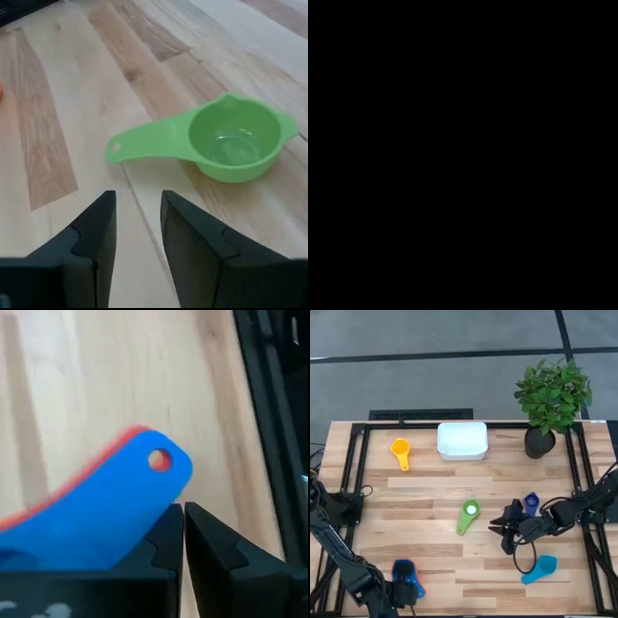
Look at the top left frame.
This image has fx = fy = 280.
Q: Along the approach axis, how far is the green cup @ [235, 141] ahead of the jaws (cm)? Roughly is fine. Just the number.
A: 12
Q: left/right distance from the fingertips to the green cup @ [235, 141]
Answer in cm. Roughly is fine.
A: 9 to the right
